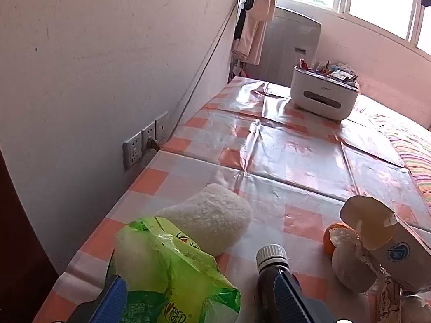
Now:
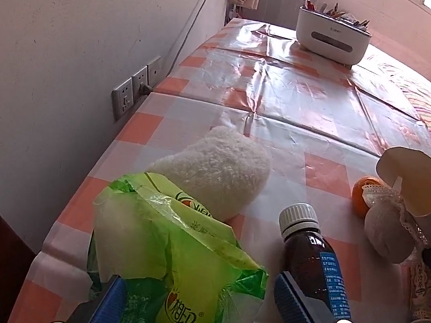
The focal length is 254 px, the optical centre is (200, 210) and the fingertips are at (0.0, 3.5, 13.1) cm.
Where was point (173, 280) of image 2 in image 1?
[172, 293]
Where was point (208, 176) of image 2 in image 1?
[200, 222]
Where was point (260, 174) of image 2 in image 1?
[241, 221]
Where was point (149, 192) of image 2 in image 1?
[157, 231]
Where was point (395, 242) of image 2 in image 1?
[357, 275]
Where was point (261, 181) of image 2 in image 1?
[242, 227]
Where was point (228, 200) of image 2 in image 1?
[215, 240]
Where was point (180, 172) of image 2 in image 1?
[179, 218]
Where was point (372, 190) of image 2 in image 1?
[337, 232]
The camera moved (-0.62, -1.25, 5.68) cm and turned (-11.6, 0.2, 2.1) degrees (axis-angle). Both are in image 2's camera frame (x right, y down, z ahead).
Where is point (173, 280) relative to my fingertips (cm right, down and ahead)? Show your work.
In image 1: (172, 293)
Lens distortion: small
With the camera's turn undone = (172, 293) rotated by (11.6, -0.2, -2.1) degrees = (174, 240)
Parallax in y = 240 - 280 = -40 px
Pixels from centre = 240 - 210 = 30 px
Depth = (focal length × move down - pixels from centre × move ahead) / parallax = (254 × (-1.25) - 30 × 5.68) / (-40) = (-317.5 - 170.4) / (-40) = -487.9 / (-40) = 12.2 cm
Right of the camera = (x - centre x) × depth / focal length = (173 - 200) × 12.2 / 254 = -1.3 cm
Down from the camera = (y - centre y) × depth / focal length = (280 - 210) × 12.2 / 254 = 3.4 cm
Offset = (right, down, depth) - fingertips = (-1.3, 3.4, 12.2) - (0.0, 3.5, 13.1) = (-1.3, -0.1, -0.9) cm
Would the fingertips close on that exact spot? yes
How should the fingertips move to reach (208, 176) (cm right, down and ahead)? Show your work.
In image 1: (200, 222)
Lens distortion: small
With the camera's turn undone = (200, 222) rotated by (11.6, -0.2, -2.1) degrees = (199, 170)
Parallax in x = 199 - 208 = -9 px, too small to triangulate
Depth ≈ 17.1 cm
Right of the camera = (x - centre x) × depth / focal length = (208 - 200) × 17.1 / 254 = 0.5 cm
Down from the camera = (y - centre y) × depth / focal length = (176 - 210) × 17.1 / 254 = -2.3 cm
Offset = (right, down, depth) - fingertips = (0.5, -2.3, 17.1) - (0.0, 3.5, 13.1) = (0.5, -5.8, 4.0) cm
Would the fingertips close on that exact spot? no
